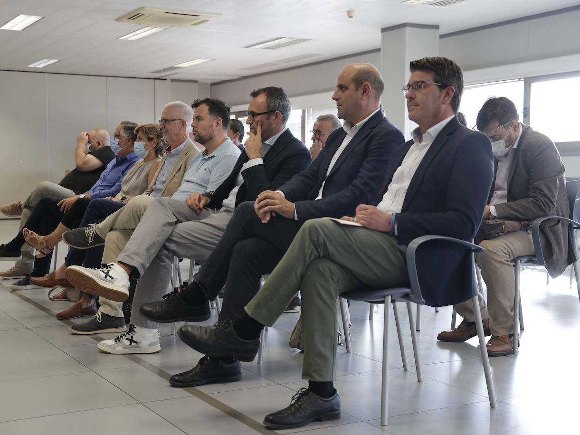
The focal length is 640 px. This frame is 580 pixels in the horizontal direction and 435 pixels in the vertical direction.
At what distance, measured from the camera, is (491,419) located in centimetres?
217

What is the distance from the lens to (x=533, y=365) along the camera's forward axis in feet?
9.35

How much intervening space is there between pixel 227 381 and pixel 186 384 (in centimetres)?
17

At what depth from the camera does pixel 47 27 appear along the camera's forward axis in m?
8.65

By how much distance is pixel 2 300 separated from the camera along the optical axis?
172 inches

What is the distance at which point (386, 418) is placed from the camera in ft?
6.92

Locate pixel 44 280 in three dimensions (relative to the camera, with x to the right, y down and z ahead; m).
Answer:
(-1.67, 0.43, 4.33)

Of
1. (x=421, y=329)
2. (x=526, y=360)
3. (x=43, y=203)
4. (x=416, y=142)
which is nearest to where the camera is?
(x=416, y=142)

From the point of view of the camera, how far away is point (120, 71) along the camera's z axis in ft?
42.6

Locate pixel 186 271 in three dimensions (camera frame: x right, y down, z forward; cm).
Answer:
(-95, 50, 588)

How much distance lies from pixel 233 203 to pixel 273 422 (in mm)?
1338

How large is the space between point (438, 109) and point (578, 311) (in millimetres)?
2364

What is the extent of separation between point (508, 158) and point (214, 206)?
1550 millimetres

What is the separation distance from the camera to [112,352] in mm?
3013

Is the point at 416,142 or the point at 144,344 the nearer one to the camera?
the point at 416,142

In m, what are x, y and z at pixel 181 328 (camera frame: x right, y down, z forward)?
(-0.40, 0.41, 2.34)

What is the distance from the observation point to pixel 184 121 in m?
3.97

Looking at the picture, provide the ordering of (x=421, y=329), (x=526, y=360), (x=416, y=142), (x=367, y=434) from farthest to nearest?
(x=421, y=329) → (x=526, y=360) → (x=416, y=142) → (x=367, y=434)

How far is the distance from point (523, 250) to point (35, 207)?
3404 mm

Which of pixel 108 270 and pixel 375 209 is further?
pixel 108 270

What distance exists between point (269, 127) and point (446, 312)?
1.85m

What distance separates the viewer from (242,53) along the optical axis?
10727 millimetres

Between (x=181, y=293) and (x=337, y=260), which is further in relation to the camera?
(x=181, y=293)
